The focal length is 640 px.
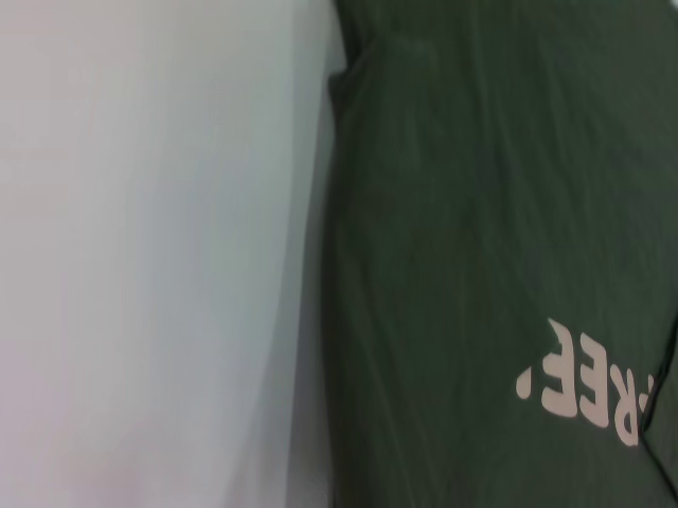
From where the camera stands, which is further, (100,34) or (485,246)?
(485,246)

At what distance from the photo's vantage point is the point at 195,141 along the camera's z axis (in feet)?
0.800

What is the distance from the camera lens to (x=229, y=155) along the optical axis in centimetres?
25.3

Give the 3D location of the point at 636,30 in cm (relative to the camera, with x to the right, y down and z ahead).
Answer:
(28.9, -21.8, 62.0)

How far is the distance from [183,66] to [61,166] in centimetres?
6.8

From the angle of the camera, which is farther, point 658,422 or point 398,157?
point 658,422

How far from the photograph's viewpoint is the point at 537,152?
0.415m

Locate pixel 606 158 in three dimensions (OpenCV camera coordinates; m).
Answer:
(0.207, -0.076, 0.492)

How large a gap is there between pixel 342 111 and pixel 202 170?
0.085m

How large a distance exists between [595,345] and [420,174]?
0.591 feet

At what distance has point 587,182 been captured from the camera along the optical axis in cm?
45.5

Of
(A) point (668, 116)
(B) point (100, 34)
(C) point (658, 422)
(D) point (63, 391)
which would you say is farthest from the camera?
(A) point (668, 116)

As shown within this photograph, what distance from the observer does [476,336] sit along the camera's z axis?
32.8cm

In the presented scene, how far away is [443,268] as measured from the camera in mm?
322

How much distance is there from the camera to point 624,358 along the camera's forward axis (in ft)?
1.435

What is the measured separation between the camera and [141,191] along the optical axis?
0.224 meters

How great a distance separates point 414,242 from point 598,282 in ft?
0.612

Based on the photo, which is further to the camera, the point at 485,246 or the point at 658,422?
the point at 658,422

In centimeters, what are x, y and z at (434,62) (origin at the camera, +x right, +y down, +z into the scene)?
(5.7, -10.9, 36.1)

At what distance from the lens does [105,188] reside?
0.705 feet

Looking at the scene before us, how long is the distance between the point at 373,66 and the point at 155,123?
0.125m

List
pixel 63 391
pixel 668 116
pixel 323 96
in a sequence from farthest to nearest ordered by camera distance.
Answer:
1. pixel 668 116
2. pixel 323 96
3. pixel 63 391

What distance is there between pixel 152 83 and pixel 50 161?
5.2cm
